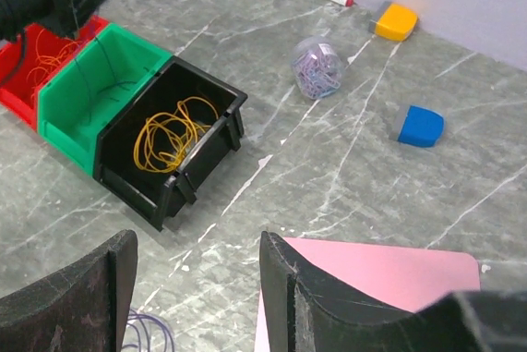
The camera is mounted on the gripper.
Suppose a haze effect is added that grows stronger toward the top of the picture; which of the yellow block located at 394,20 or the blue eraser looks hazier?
the yellow block

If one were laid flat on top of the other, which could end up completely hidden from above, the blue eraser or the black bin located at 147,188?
the blue eraser

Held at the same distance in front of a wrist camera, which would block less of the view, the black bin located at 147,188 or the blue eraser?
the blue eraser

